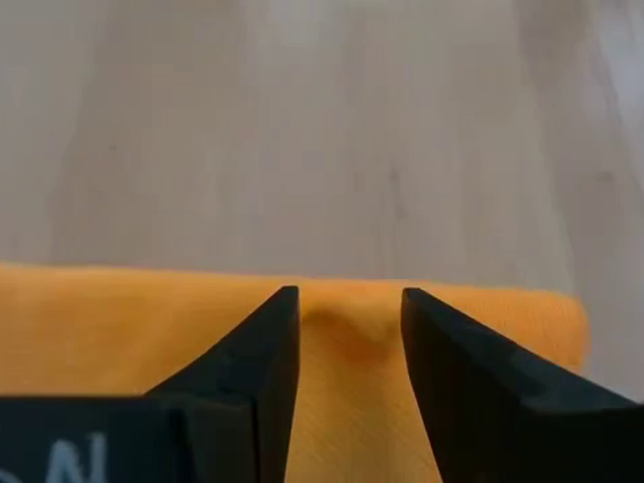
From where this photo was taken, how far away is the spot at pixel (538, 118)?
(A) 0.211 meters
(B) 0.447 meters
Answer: A
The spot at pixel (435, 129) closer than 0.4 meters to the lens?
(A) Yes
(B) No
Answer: A
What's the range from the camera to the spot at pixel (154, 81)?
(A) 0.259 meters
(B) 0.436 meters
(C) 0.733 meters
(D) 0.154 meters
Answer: D
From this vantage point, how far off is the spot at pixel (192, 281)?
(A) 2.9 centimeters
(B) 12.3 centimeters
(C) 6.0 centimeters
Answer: B
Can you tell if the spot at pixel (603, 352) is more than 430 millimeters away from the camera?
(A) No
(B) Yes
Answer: A
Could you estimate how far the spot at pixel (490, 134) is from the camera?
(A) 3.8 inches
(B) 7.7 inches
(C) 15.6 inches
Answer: B
